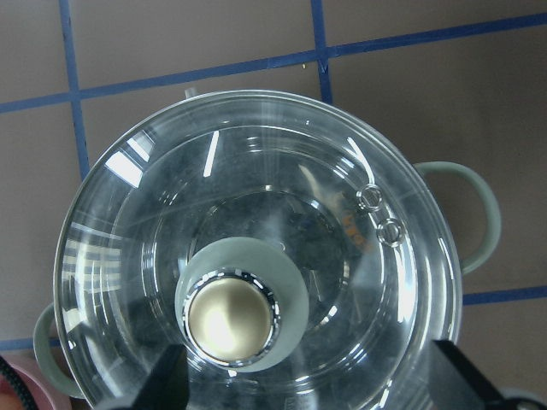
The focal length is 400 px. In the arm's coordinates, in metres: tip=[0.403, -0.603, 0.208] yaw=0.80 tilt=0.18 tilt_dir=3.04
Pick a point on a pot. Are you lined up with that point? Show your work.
Pot: pixel (301, 295)
Going straight down, the gripper lands at: (309, 322)
Offset right in the image ≈ -0.003 m
Offset up in the image ≈ 0.013 m
Image right, in the arm's axes = (cos(yaw), sin(yaw)) = (cos(0.80), sin(0.80)) = (0.697, 0.717)
Image up, in the arm's axes = (-sin(yaw), cos(yaw)) = (-0.717, 0.697)
Move = offset right × image right + offset up × image up = -0.003 × (0.697, 0.717) + 0.013 × (-0.717, 0.697) = (-0.011, 0.007) m
Goal = tip + move = (0.403, -0.603) + (-0.011, 0.007) = (0.392, -0.596) m
Distance to move = √((-0.011)² + 0.007²) = 0.013 m
Lined up (within 0.02 m)? 0.013 < 0.02, so yes
